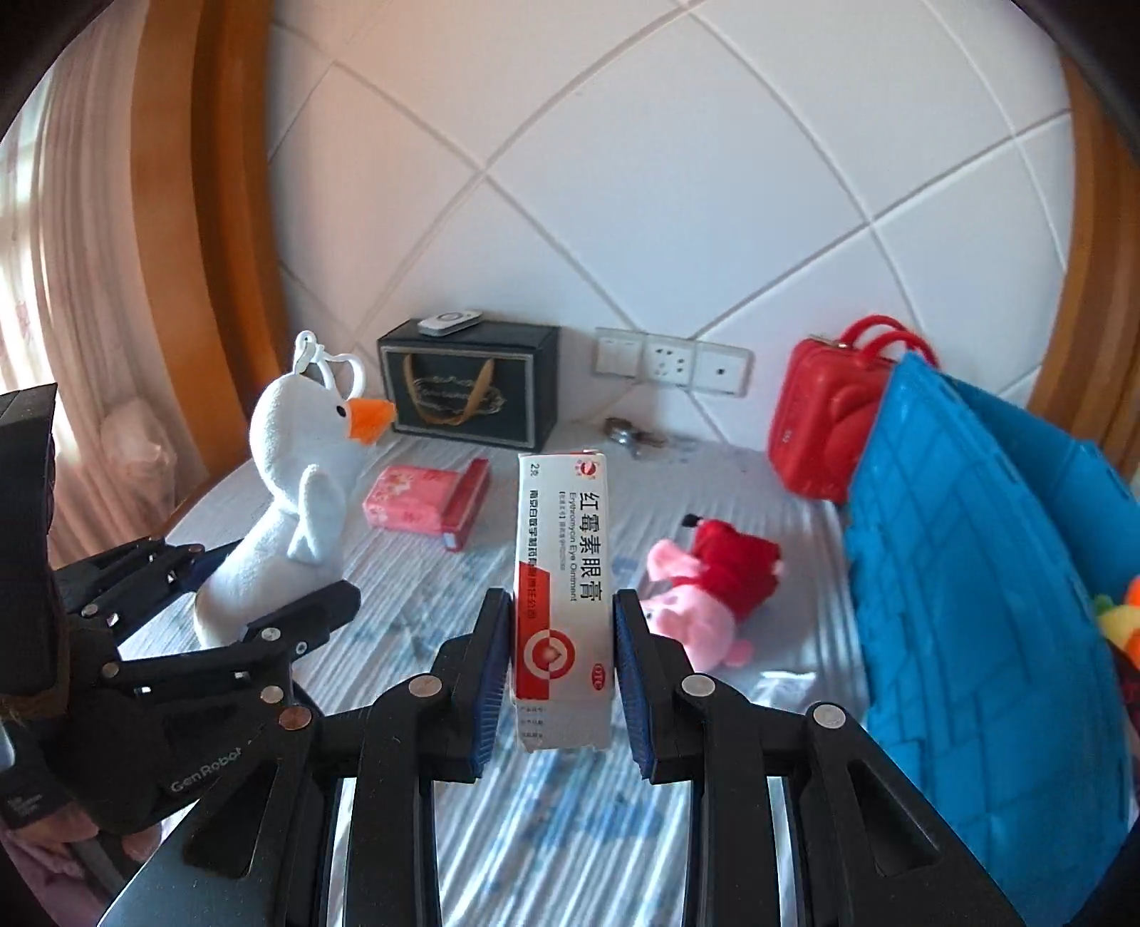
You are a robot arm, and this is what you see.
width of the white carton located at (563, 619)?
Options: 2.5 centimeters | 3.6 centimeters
2.5 centimeters
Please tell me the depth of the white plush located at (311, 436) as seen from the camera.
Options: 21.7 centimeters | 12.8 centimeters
12.8 centimeters
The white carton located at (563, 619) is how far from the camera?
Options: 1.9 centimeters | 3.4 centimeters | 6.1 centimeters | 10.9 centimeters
10.9 centimeters
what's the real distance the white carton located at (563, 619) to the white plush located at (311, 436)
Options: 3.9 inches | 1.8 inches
3.9 inches
